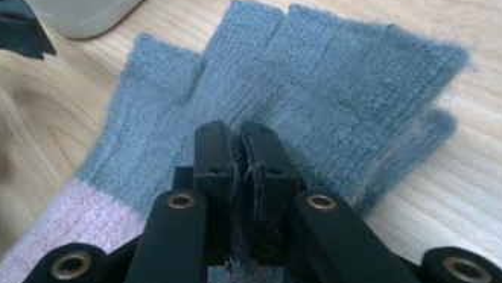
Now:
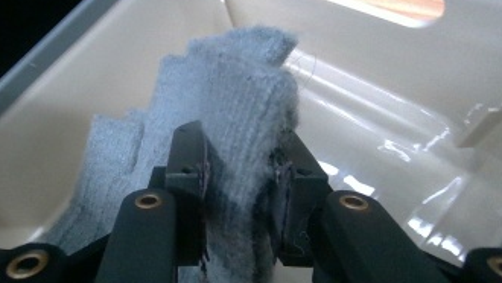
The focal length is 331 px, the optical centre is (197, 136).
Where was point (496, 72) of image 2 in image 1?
out of view
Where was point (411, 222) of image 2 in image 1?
out of view
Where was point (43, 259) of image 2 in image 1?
on the gripper
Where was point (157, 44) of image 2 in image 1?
out of view
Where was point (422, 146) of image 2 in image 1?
out of view
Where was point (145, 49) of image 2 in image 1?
out of view
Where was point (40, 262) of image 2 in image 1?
on the gripper
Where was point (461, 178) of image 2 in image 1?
out of view
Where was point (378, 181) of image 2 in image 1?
out of view
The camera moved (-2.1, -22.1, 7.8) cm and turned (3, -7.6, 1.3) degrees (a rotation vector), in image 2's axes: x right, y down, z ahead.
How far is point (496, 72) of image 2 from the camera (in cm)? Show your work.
Match in image 1: out of view, so can't triangulate
Depth by eye ≈ 12.9 cm
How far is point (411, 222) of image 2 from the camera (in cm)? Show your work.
Match in image 1: out of view, so can't triangulate
Depth by eye ≈ 15.3 cm
